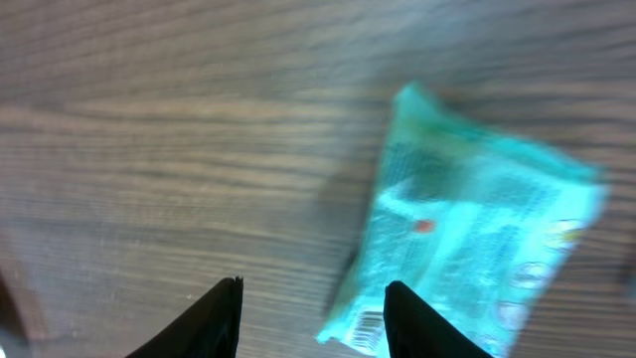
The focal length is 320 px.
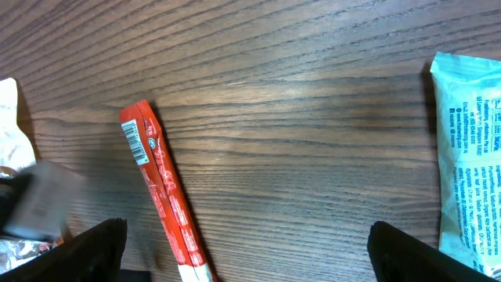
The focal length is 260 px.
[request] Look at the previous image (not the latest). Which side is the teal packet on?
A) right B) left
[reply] A)
